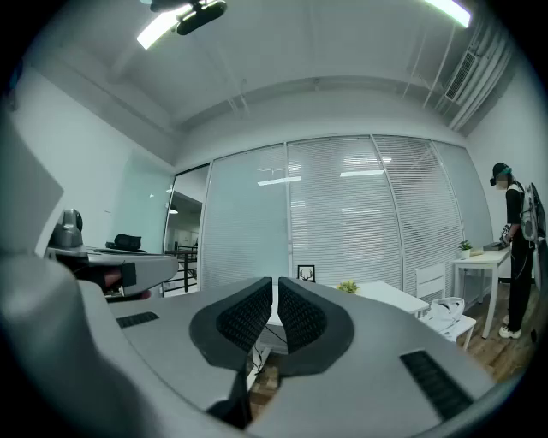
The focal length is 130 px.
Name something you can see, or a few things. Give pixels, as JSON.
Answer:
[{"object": "person", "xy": [514, 249]}]

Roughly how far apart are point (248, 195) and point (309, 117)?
1.377m

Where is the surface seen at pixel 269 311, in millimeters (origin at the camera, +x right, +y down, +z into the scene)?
(-5, 81, 96)

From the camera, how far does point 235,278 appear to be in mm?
1302

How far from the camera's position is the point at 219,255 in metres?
1.413

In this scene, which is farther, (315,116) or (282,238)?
(315,116)

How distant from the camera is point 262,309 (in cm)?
8.6

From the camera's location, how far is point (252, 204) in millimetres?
1441

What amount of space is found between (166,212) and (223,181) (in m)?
1.298

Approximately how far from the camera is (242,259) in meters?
1.328

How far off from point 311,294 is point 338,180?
1405 millimetres

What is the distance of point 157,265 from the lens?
0.102m

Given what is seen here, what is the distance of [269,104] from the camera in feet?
5.804

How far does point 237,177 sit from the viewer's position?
5.218ft

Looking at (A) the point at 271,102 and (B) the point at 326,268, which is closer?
(B) the point at 326,268

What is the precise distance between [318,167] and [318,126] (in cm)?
65.5

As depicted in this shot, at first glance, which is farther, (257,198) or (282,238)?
(257,198)

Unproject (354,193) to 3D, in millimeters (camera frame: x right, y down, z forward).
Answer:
(799, -232, 1173)
